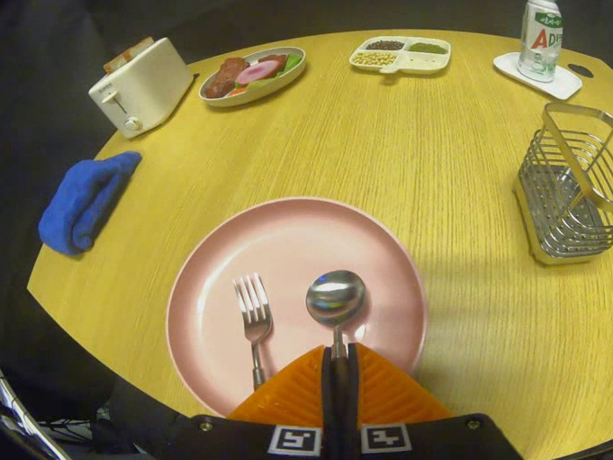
From where the picture was taken, the metal fork near (253, 313) is about 20 centimeters away.
Of the two, the metal spoon near (336, 298) and the divided snack tray near (401, 54), the farther is the divided snack tray.
Relative to the camera, the spot at (311, 22) sits at a depth of 54 centimeters.
The spot at (453, 137) and the spot at (139, 166) are 43 centimeters apart.
Comparing the spot at (139, 166) and the pink plate near (299, 239), the smaller distance from the camera belongs to the pink plate near (299, 239).
The spot at (299, 348) sits 18 centimeters from the camera.
Between the white toaster near (141, 86) and the spot at (238, 241), the greater distance from the camera belongs to the white toaster near (141, 86).
